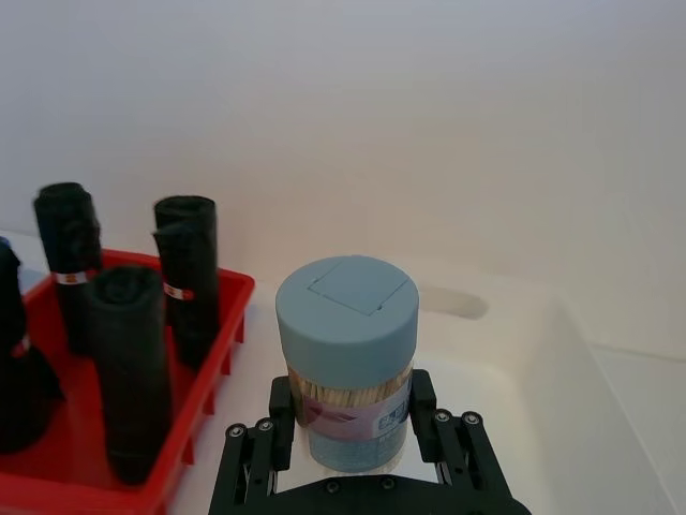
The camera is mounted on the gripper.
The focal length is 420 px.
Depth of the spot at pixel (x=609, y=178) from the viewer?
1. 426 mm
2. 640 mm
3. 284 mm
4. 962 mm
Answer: 1. 426 mm
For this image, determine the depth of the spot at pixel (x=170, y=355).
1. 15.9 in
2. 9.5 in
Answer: 1. 15.9 in
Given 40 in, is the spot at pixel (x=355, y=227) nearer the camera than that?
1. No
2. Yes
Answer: 2. Yes
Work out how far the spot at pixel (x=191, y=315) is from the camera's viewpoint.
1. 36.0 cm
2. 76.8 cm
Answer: 1. 36.0 cm
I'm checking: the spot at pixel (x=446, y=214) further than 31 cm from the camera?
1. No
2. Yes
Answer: 2. Yes
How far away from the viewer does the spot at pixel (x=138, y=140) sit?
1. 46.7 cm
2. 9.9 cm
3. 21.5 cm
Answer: 1. 46.7 cm
